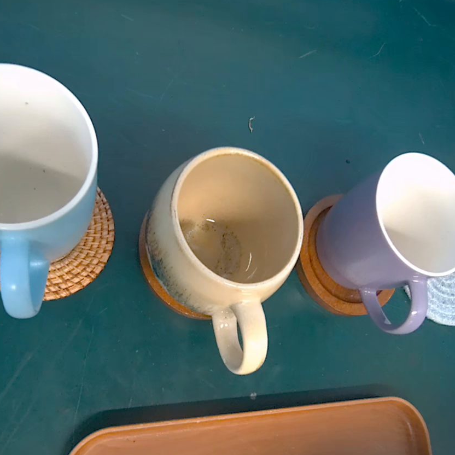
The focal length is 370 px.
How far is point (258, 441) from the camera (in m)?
0.292
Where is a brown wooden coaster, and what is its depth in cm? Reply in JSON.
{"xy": [342, 299], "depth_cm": 32.8}
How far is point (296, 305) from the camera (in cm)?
32.7
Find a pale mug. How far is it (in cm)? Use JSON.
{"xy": [3, 135], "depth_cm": 21.9}
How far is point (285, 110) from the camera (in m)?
0.361
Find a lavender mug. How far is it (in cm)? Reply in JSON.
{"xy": [418, 226], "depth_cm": 30.4}
